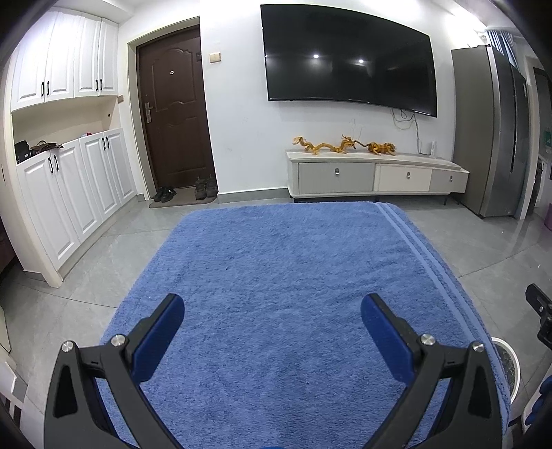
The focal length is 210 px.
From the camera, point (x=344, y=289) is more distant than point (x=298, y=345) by 2.8 in.
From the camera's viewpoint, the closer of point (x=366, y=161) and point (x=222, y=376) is point (x=222, y=376).
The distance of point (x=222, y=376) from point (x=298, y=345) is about 3.8 in.
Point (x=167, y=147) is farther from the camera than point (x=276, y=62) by 34.6 in.
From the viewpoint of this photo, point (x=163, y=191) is 80.6 in away.
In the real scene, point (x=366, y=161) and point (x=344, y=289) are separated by 52.6 in, point to point.
